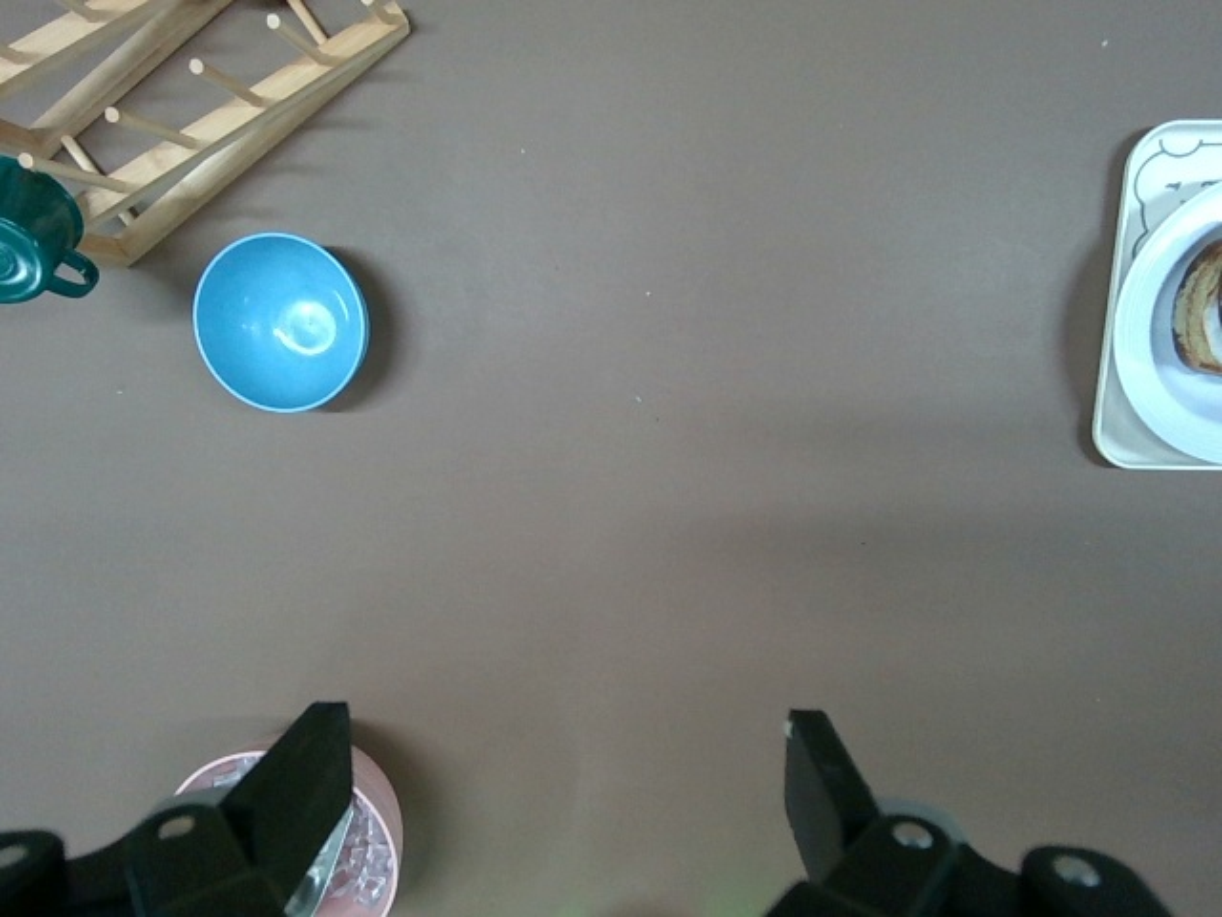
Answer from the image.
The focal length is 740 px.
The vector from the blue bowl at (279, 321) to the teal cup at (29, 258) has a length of 16.5 cm.
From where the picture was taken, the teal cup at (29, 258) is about 46.8 cm away.
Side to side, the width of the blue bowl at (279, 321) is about 13.2 cm.
